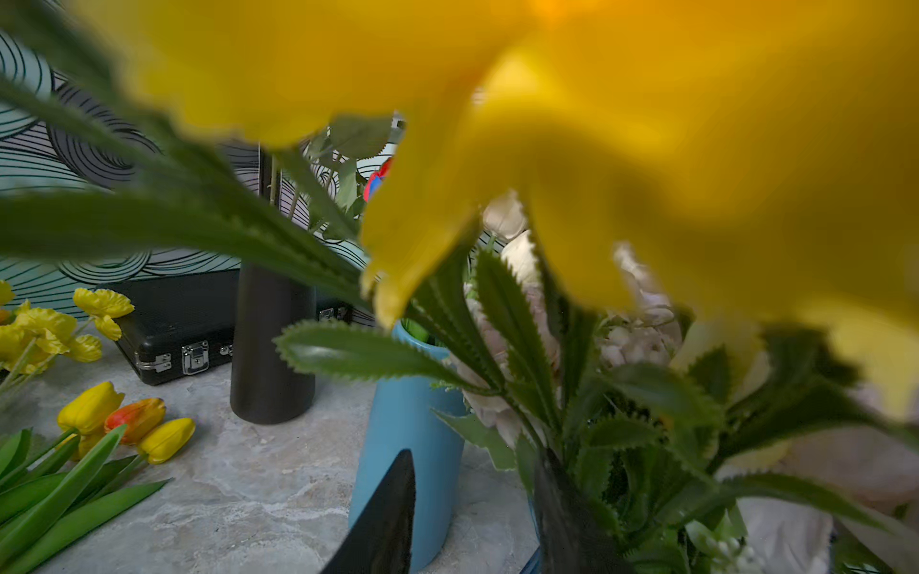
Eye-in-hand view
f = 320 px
- quick check: the blue vase near (403, 425) left or right of the tool tip
Use a full sentence.
- Horizontally, the blue vase near (403, 425) is offset from the gripper to the left.
- Q: how far are the fingertips from the yellow tulip near (170, 435)? Use a full sentence.
- The Euclidean distance from the gripper fingertips to the yellow tulip near (170, 435) is 40.6 cm.
- What is the depth gap between the gripper fingertips and the blue vase near (403, 425), along the approach direction only? Use a full sentence.
- Looking down the gripper's axis, the fingertips are behind the blue vase near (403, 425) by 11.8 cm.
